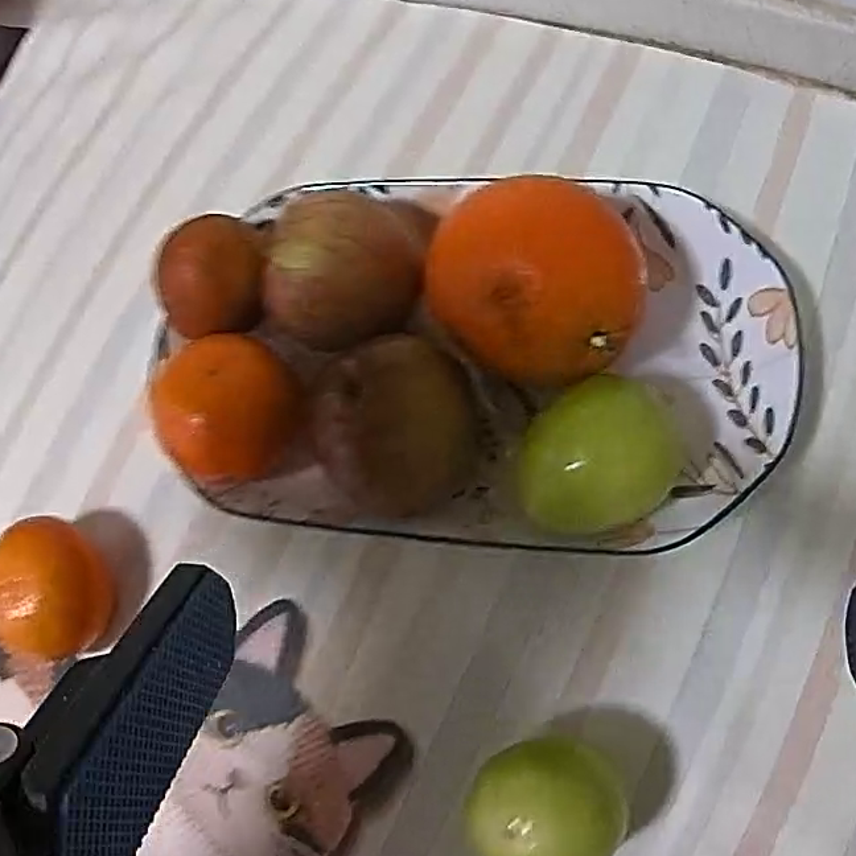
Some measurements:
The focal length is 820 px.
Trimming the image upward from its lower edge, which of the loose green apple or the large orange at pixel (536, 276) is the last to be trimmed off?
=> the large orange
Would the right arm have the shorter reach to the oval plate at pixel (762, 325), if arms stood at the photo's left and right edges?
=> yes
